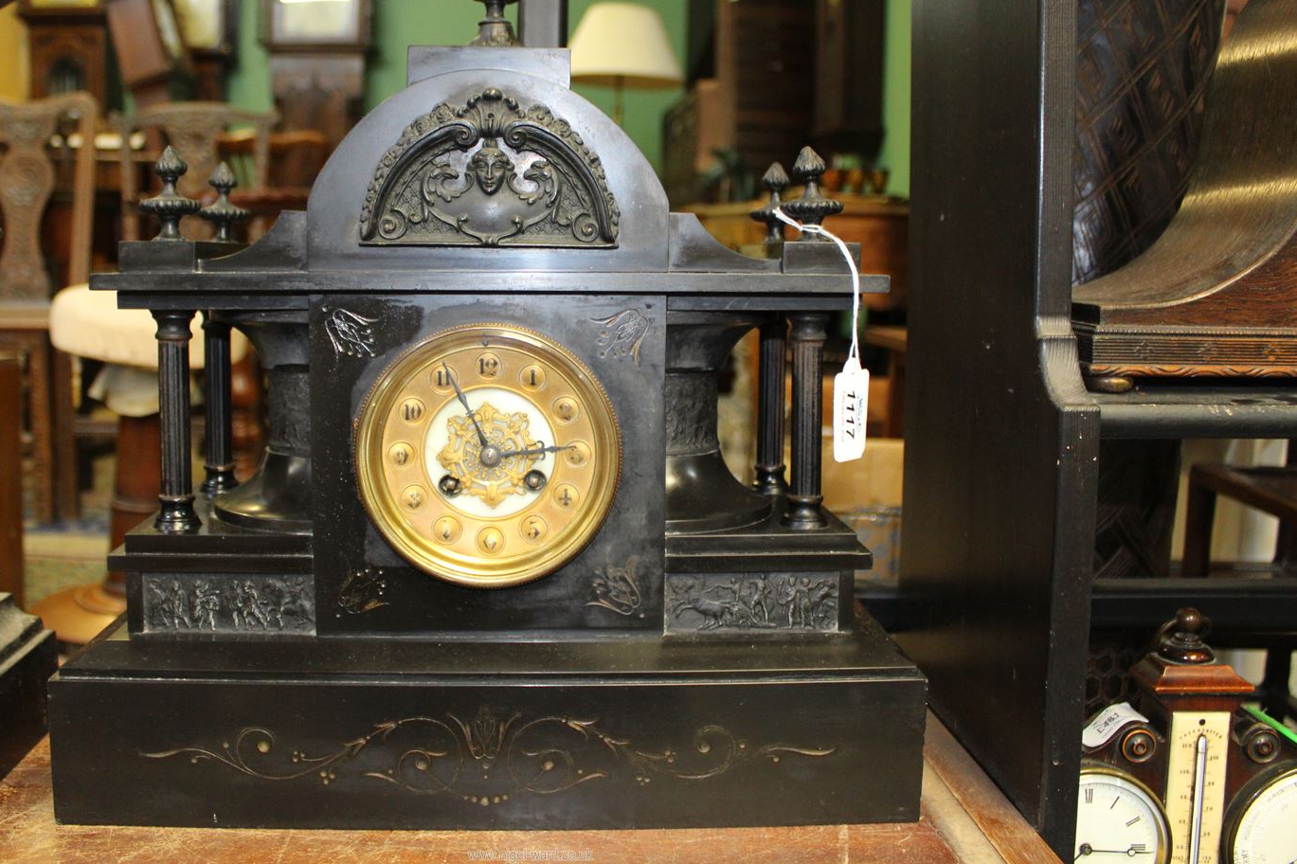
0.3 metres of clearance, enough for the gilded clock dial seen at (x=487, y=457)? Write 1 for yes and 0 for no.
1

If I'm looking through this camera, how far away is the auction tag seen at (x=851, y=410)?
It's 0.783 metres away.

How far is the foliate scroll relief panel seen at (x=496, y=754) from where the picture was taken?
That's 0.734 metres.

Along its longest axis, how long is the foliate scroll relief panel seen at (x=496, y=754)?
It comes to about 0.328 metres.

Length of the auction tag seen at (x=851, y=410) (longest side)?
Roughly 0.053 metres.

